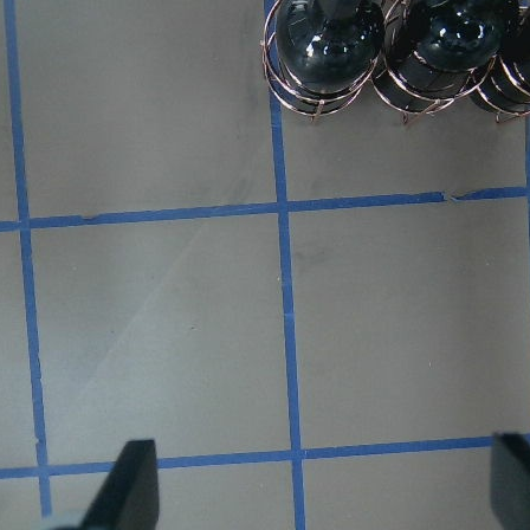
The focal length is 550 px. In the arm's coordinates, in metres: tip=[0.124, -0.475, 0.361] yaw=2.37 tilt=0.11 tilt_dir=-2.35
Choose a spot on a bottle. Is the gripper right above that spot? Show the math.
Bottle: pixel (451, 27)
Spot straight below the gripper: (293, 311)
Gap right in the picture ≈ 0.096 m
Gap up in the picture ≈ 0.194 m
Picture right, in the arm's axes = (cos(yaw), sin(yaw)) = (cos(2.37), sin(2.37)) = (-0.717, 0.697)
Picture up, in the arm's axes = (-sin(yaw), cos(yaw)) = (-0.697, -0.717)
Move = gap right × picture right + gap up × picture up = 0.096 × (-0.717, 0.697) + 0.194 × (-0.697, -0.717) = (-0.204, -0.072) m
Goal = tip + move = (0.124, -0.475) + (-0.204, -0.072) = (-0.080, -0.547) m
Length of the move = √((-0.204)² + (-0.072)²) = 0.216 m
Lined up (within 0.02 m)? 0.216 ≥ 0.02, so no
